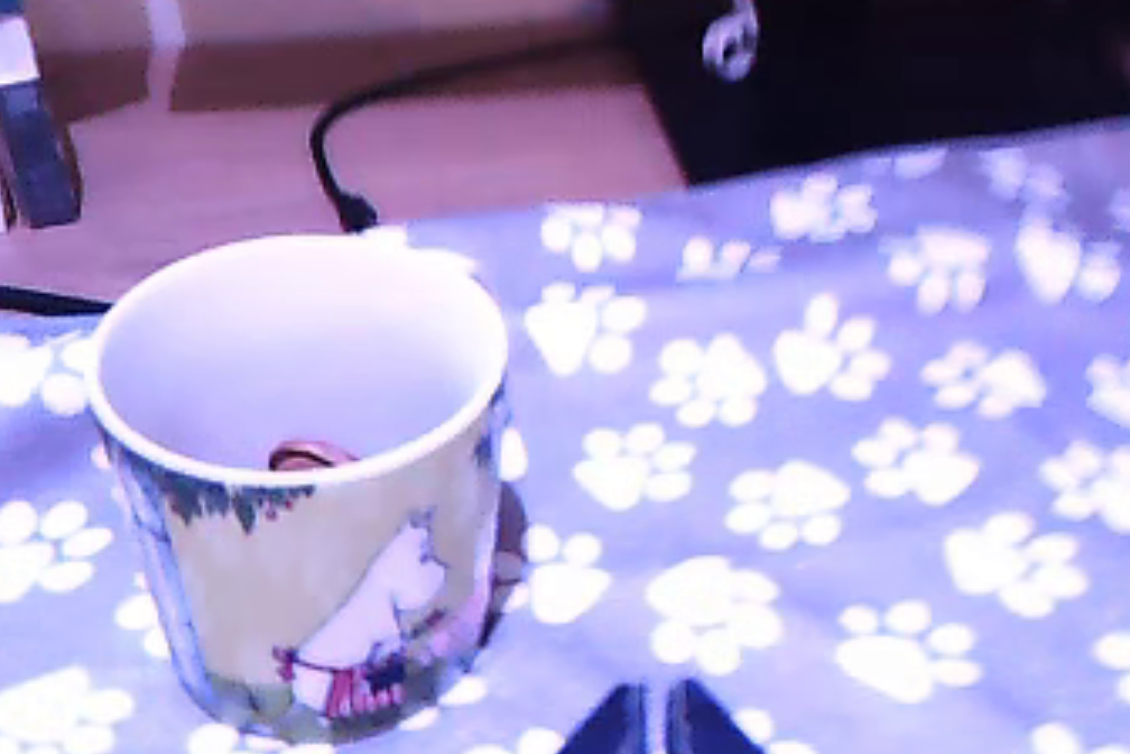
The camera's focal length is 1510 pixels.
| range to the cup at pixel x=324, y=590 | 12 inches. |
| the cup at pixel x=324, y=590 size along longest axis | 4 inches. |
| the cup at pixel x=324, y=590 physical width | 3 inches. |
